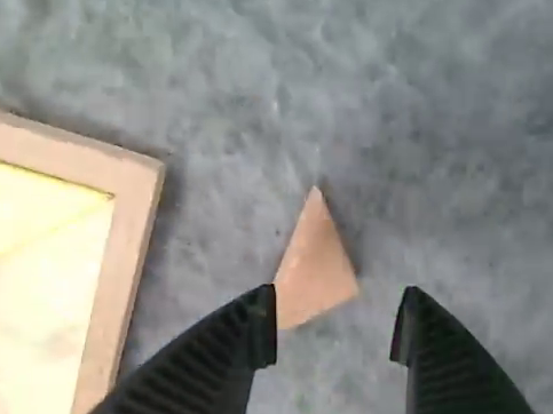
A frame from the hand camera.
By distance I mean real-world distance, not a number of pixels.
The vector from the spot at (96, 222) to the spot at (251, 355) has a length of 65 mm.
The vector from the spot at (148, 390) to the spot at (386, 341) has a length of 98 mm.
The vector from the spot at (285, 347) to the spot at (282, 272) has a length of 29 mm.
